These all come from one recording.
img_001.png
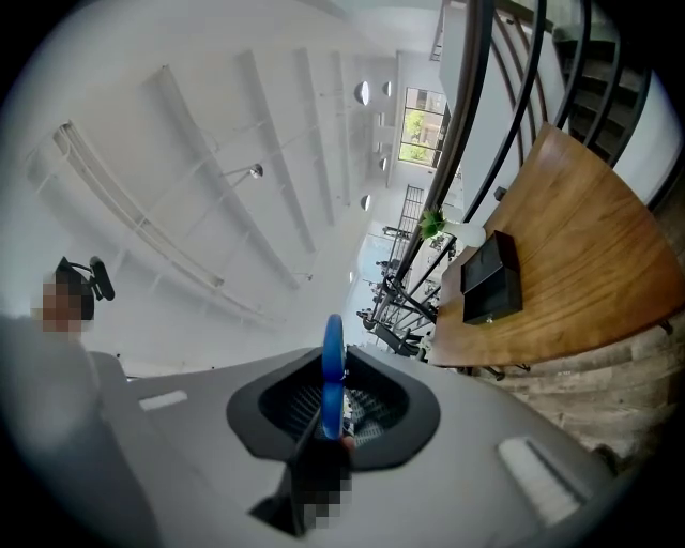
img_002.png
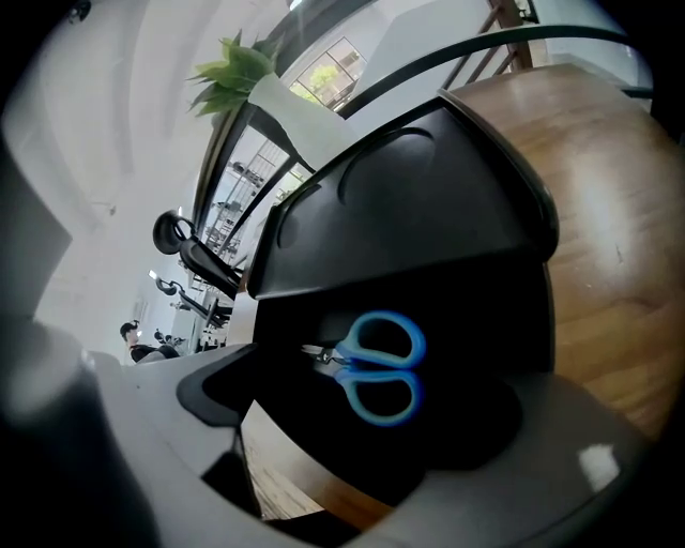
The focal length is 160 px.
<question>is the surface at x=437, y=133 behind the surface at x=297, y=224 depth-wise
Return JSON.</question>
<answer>{"result": false}</answer>
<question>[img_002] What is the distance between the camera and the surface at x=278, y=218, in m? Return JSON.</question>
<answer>{"result_m": 0.22}</answer>
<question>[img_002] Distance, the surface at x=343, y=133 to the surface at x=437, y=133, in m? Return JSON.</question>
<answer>{"result_m": 0.19}</answer>
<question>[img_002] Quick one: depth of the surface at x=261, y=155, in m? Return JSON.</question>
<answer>{"result_m": 5.15}</answer>
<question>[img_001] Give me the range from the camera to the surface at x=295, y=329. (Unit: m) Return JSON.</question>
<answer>{"result_m": 5.59}</answer>
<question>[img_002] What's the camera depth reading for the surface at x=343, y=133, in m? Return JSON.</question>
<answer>{"result_m": 0.22}</answer>
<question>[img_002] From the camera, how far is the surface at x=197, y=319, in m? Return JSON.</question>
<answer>{"result_m": 1.66}</answer>
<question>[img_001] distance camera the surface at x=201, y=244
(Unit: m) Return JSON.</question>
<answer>{"result_m": 2.21}</answer>
